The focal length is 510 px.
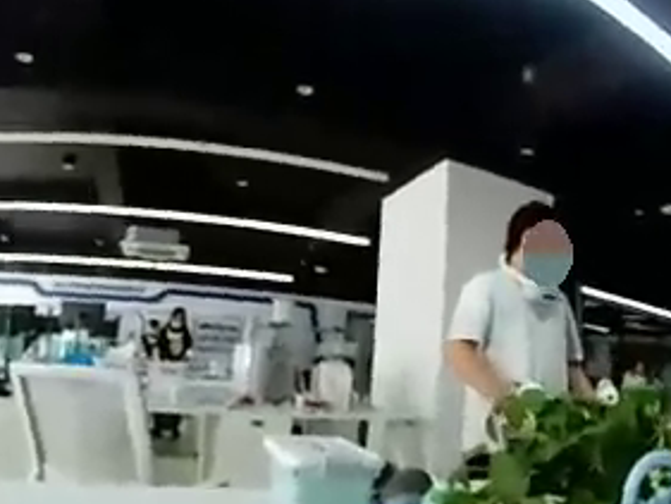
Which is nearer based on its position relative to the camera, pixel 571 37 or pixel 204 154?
pixel 571 37

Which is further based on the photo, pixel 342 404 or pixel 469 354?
pixel 342 404

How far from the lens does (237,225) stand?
547.6 centimetres

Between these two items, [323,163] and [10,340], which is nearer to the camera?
[323,163]

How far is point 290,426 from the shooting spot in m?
2.718

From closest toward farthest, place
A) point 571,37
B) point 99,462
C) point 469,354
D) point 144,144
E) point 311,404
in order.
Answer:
point 99,462 < point 469,354 < point 571,37 < point 311,404 < point 144,144

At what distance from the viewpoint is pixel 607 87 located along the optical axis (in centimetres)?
256.5

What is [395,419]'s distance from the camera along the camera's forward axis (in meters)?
3.261

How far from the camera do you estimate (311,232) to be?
218.97 inches

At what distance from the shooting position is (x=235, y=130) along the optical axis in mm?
3673

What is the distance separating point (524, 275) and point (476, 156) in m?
2.302

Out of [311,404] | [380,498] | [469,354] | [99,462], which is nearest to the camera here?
[380,498]

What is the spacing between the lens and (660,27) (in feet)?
5.540

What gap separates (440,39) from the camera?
253.4cm

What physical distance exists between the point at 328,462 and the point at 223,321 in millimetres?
5437

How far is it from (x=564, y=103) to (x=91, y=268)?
5313 mm

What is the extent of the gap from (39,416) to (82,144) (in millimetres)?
3218

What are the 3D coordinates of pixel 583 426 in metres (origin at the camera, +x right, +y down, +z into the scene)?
(0.342, 0.220, 0.600)

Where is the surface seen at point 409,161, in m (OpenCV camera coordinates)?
(0.574, -0.735, 3.962)

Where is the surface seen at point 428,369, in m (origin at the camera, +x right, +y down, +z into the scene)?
(0.635, 0.782, 3.341)

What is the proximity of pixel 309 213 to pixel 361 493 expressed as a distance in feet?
14.937

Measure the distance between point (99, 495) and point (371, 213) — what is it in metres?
4.456

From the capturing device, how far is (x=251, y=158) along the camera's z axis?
4.145 metres
